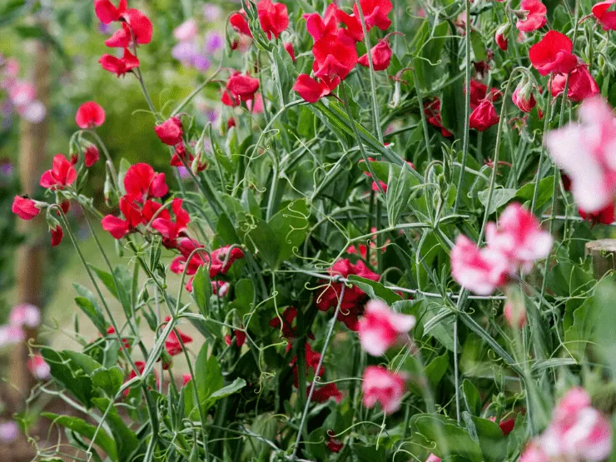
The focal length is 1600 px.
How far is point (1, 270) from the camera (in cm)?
224.0
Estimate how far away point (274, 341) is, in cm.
129.2
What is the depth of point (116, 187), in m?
1.241
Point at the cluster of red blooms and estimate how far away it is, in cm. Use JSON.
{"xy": [345, 44], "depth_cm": 115.7}
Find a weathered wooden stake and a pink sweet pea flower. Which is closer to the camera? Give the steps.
Weathered wooden stake: at (34, 226), depth ≈ 213.4 cm
Pink sweet pea flower: at (599, 155), depth ≈ 78.7 cm
Depths: 78.7 < 213.4
Closer to the camera: pink sweet pea flower
